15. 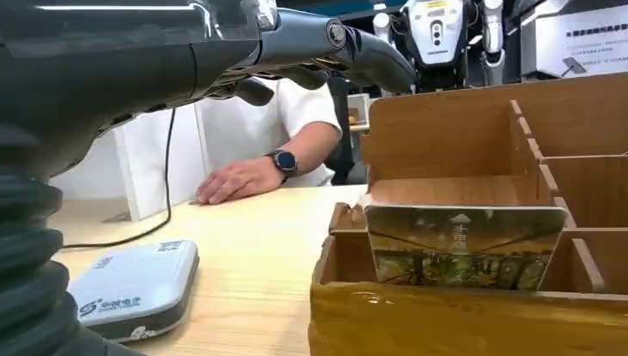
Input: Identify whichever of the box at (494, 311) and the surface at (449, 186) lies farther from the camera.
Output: the surface at (449, 186)
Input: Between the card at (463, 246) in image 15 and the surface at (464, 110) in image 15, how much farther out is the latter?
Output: 5.6 inches
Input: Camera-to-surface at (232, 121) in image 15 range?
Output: 33.3 inches
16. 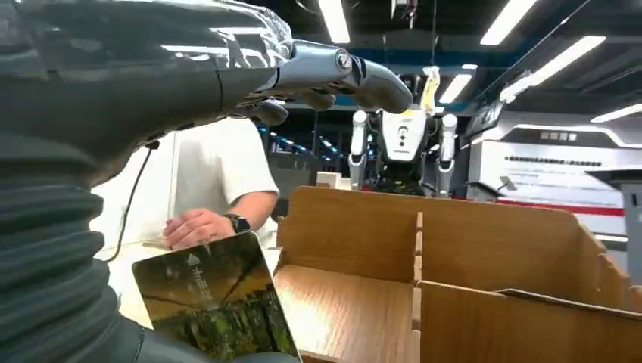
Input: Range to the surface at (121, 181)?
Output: 21.0 inches
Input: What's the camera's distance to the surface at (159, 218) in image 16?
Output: 24.6 inches
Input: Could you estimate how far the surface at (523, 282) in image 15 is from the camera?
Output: 4.8 inches
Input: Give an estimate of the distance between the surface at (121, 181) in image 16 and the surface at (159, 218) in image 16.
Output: 4.6 inches
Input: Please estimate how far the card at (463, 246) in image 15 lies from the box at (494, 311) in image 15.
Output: 1.1 inches
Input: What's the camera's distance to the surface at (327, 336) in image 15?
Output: 5.7 inches
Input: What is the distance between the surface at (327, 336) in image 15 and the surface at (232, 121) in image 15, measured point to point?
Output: 29.6 inches
